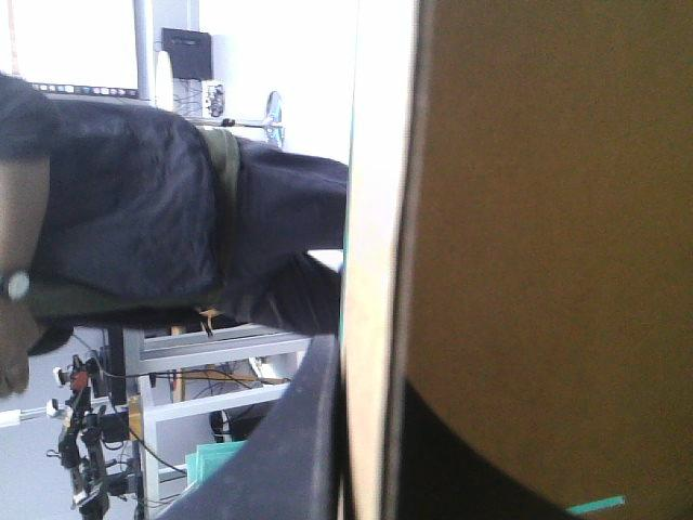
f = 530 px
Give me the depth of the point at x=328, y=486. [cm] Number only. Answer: 6.7
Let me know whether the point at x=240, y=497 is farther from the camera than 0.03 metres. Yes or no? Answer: Yes
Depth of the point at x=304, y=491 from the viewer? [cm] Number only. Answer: 6.4
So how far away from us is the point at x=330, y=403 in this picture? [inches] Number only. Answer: 3.4
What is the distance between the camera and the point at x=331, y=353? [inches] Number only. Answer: 4.2
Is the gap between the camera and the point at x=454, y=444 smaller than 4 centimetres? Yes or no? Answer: No
